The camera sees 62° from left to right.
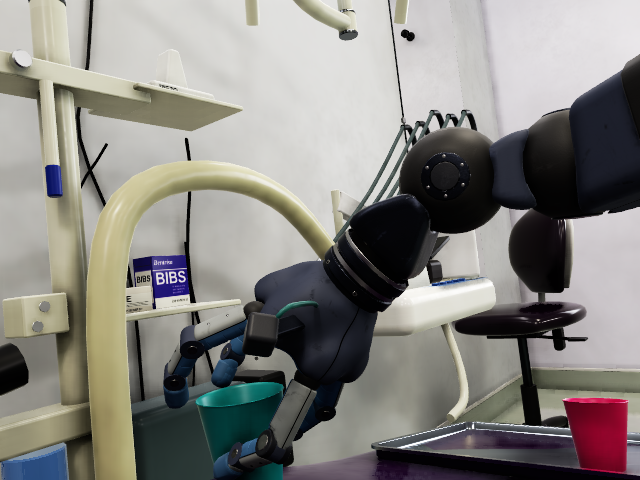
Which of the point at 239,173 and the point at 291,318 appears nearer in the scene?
the point at 291,318

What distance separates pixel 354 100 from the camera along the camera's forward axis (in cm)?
184.5

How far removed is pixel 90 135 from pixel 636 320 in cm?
251.2

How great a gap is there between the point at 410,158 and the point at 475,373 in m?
2.149

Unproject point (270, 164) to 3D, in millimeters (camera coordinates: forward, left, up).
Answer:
(1473, 136, 207)

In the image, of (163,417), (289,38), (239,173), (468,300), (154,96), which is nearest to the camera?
(154,96)

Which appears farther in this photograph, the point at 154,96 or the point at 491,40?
the point at 491,40

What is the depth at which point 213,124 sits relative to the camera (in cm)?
133.0

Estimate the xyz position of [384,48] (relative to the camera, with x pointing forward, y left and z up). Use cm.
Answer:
(205.8, -24.8, 73.5)

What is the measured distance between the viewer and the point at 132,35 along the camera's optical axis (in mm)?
1180

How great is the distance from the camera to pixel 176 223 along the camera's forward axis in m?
1.206

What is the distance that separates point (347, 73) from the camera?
1833 millimetres

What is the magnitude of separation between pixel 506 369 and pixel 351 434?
1278 mm

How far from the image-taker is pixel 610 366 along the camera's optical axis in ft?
8.555

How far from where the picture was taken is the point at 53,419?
0.653 metres

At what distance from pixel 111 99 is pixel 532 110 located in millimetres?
2524

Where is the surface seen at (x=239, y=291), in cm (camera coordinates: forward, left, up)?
(132.6, 19.9, -12.7)

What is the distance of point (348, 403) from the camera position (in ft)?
5.262

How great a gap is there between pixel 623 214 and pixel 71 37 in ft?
8.093

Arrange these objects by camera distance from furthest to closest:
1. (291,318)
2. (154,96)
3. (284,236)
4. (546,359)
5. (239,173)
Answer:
(546,359)
(284,236)
(239,173)
(154,96)
(291,318)

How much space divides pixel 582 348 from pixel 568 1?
5.718 ft

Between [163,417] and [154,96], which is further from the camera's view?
[163,417]

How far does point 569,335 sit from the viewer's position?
2.721 meters
